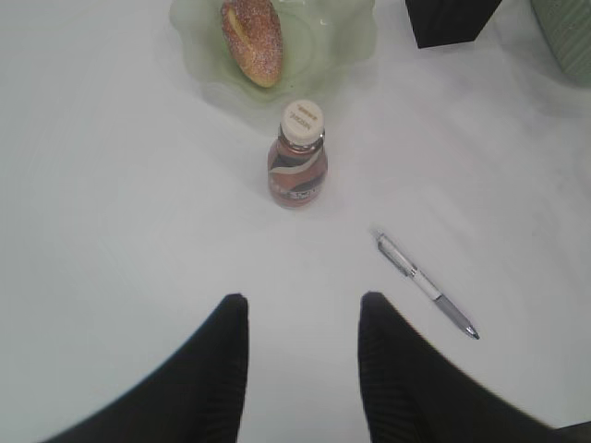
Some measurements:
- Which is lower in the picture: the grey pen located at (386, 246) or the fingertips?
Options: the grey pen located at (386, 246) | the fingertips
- the fingertips
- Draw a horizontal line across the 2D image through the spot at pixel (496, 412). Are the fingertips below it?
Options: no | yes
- no
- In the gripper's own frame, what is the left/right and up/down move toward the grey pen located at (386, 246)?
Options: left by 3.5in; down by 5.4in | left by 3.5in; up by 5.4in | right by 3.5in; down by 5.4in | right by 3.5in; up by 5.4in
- right by 3.5in; down by 5.4in
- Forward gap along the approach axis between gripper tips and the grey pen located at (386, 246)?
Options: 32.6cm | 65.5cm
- 32.6cm
